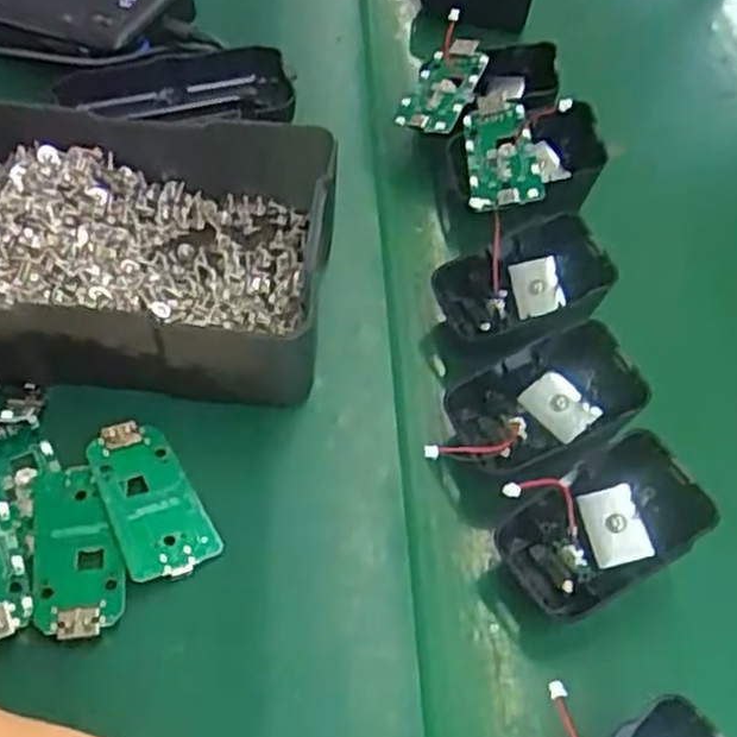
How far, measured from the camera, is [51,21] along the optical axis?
0.440 meters

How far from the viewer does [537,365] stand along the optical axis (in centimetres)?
35.0

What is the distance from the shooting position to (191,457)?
328 mm

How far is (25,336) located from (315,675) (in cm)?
16.0

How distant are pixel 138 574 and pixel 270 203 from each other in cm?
18.4

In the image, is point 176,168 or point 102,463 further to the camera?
point 176,168

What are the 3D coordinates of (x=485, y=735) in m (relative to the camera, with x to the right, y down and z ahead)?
(0.039, 0.121, 0.287)

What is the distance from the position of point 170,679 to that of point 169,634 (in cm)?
1.5

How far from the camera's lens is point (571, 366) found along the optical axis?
0.345 metres

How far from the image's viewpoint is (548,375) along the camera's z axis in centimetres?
34.7

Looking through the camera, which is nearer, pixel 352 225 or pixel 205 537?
pixel 205 537

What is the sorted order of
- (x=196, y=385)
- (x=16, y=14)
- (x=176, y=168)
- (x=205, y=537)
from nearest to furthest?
(x=205, y=537)
(x=196, y=385)
(x=176, y=168)
(x=16, y=14)

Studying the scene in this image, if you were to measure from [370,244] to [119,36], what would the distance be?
159mm

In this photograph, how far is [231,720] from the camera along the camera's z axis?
27.6 cm

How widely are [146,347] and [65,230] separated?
0.071 metres

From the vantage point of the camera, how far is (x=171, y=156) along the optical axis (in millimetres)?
384

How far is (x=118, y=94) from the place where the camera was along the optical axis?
0.434 meters

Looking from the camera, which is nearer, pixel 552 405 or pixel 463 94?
pixel 552 405

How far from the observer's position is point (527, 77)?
0.457m

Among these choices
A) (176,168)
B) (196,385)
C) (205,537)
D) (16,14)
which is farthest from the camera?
(16,14)

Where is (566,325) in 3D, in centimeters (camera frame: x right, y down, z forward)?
(7.8, -1.7, 35.0)

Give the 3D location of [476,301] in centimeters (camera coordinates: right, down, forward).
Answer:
(4.6, -2.9, 38.3)

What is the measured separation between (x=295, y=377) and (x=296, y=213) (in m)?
0.103
